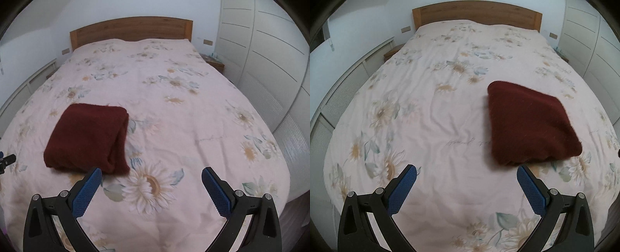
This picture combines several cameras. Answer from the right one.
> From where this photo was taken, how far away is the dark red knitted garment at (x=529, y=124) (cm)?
about 23.3 cm
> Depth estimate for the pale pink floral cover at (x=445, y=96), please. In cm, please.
about 37.9 cm
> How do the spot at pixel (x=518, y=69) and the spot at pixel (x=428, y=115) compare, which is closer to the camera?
the spot at pixel (x=428, y=115)
